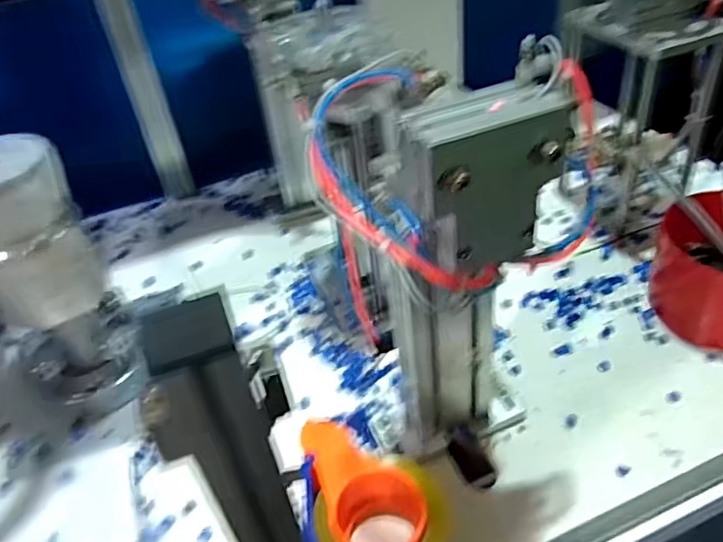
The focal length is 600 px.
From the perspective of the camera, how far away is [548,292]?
0.741 m

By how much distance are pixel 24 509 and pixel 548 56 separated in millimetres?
621

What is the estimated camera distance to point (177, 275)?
0.860 meters

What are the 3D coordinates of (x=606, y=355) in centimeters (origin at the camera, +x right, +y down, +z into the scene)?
(27.2, 9.4, 65.6)

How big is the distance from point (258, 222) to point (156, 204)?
0.195 metres

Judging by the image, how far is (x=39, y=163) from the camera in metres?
0.543

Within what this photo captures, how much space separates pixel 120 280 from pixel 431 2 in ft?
2.038

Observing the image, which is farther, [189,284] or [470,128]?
[189,284]

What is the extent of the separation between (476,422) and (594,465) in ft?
0.387

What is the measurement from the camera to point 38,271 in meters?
0.580

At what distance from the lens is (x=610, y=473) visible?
0.560 metres

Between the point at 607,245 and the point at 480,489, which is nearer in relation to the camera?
the point at 480,489

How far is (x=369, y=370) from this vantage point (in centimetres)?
68.5

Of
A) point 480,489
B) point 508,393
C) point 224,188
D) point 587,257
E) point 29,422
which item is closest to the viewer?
point 480,489

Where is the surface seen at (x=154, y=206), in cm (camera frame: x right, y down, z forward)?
(-34.2, -10.6, 99.7)

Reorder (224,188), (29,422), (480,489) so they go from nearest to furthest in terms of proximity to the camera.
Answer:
(480,489)
(29,422)
(224,188)

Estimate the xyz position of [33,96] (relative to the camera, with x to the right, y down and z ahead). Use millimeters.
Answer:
(-520, -277, 962)

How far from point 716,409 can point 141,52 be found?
864 millimetres

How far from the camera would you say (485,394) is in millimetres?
590

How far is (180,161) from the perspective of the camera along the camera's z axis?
3.210 ft

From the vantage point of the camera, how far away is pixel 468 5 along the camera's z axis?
0.915 m

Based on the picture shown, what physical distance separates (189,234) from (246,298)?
0.670 ft

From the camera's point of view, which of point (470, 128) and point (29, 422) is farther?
point (29, 422)
